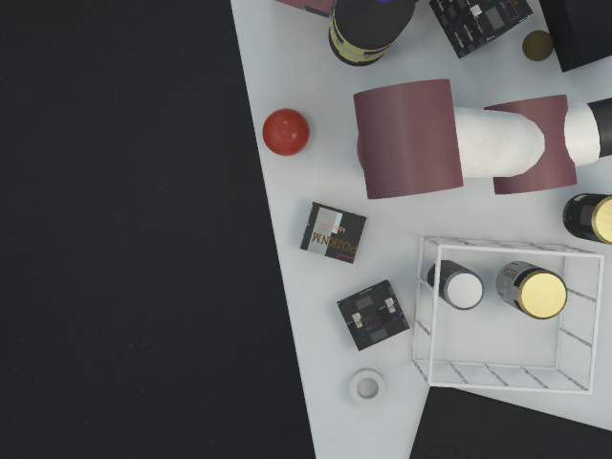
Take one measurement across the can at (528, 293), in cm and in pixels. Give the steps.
True size: about 6.1 cm
Endpoints: (521, 309), (542, 268)
Size in pixels = sqrt((542 - 521)^2 + (309 - 268)^2) = 46 px
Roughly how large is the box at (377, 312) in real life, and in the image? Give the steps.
True size: about 7.9 cm
Endpoints: (347, 326), (398, 303)
Size in pixels = sqrt((398 - 347)^2 + (326 - 303)^2) = 56 px
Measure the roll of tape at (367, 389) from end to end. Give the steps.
True size: about 5.4 cm
Endpoints: (358, 370), (375, 404)
Size in pixels = sqrt((375 - 358)^2 + (404 - 370)^2) = 38 px
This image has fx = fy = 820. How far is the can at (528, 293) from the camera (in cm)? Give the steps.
Distance from the camera = focal length * true size / size in pixels = 820 * 6.1 / 46 = 108.7 cm
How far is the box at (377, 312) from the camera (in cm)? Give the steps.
Distance from the camera = focal length * true size / size in pixels = 820 * 7.9 / 56 = 115.7 cm
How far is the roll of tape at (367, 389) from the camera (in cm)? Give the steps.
Distance from the camera = focal length * true size / size in pixels = 820 * 5.4 / 38 = 116.5 cm
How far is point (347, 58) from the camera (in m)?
1.12
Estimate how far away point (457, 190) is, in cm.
118.1
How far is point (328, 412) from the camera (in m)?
1.20
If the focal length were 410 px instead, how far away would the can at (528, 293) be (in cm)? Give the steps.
Distance from the camera = focal length * true size / size in pixels = 410 * 6.1 / 46 = 54.4 cm
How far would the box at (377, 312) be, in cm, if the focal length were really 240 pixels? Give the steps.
Distance from the camera = focal length * true size / size in pixels = 240 * 7.9 / 56 = 33.9 cm
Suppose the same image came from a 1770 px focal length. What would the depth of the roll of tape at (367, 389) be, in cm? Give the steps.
Distance from the camera = focal length * true size / size in pixels = 1770 * 5.4 / 38 = 251.5 cm
